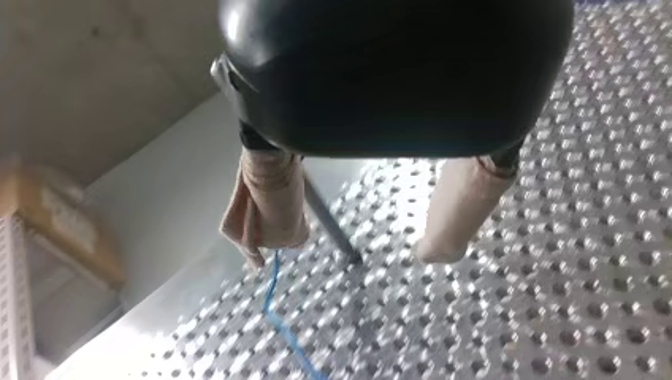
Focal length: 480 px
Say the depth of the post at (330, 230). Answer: 0.306 m
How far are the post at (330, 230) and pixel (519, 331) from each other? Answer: 0.125 m
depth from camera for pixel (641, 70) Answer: 0.338 m
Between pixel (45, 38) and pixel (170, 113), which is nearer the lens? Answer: pixel (45, 38)
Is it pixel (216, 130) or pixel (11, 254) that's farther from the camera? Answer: pixel (216, 130)
